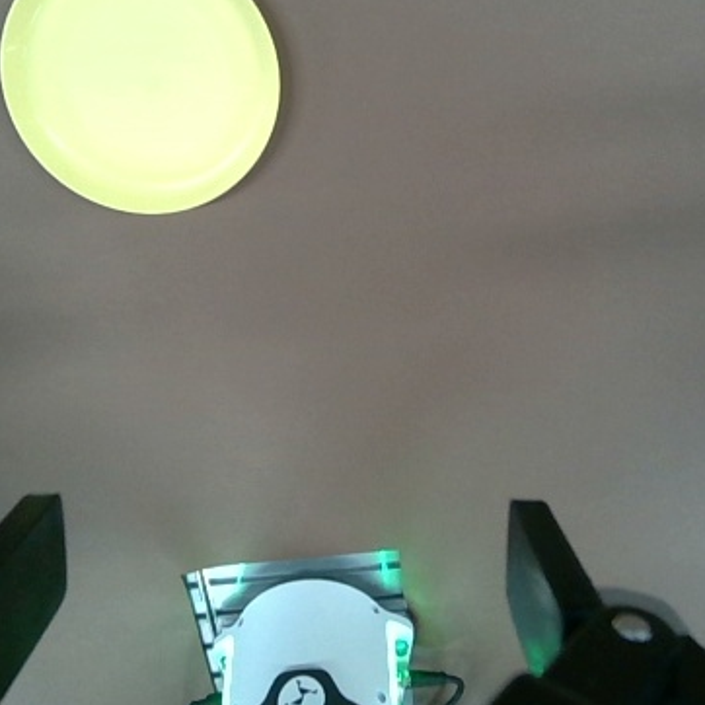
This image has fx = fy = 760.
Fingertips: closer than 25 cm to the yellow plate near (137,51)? no
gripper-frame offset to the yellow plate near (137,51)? 12.4 cm left, 14.8 cm up, 36.0 cm forward
